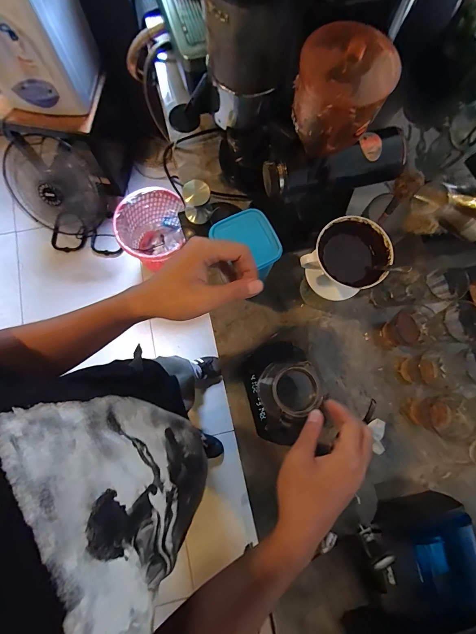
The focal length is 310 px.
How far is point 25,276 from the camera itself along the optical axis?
64.13 inches

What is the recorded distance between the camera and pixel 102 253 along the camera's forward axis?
1596 millimetres

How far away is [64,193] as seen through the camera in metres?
1.368

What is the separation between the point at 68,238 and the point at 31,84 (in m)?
0.622

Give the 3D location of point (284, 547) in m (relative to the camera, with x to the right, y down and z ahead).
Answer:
(0.046, 0.228, 0.306)

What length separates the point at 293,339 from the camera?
0.622 meters

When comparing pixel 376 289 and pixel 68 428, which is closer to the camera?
pixel 68 428

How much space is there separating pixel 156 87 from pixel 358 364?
2.708 feet

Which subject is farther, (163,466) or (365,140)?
(365,140)

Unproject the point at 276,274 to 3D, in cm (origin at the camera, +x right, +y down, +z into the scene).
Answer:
(8.5, -9.4, 68.5)

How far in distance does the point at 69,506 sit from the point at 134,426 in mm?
132

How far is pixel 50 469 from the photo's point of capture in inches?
8.01

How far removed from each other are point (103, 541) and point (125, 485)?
0.048 m

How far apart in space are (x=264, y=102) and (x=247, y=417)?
555 millimetres

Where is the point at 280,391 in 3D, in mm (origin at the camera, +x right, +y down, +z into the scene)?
(81, 141, 586)

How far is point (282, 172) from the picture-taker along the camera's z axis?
1.574ft

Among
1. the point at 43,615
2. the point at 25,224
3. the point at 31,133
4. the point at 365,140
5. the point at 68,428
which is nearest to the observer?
the point at 68,428

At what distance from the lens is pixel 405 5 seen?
0.384 m

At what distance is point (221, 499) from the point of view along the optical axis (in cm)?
133.2

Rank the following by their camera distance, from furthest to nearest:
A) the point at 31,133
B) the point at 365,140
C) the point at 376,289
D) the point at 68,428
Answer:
the point at 31,133, the point at 376,289, the point at 365,140, the point at 68,428

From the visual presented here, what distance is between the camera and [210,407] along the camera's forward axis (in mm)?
1477

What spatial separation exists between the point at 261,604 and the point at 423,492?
403 millimetres

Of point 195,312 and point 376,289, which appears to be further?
point 376,289
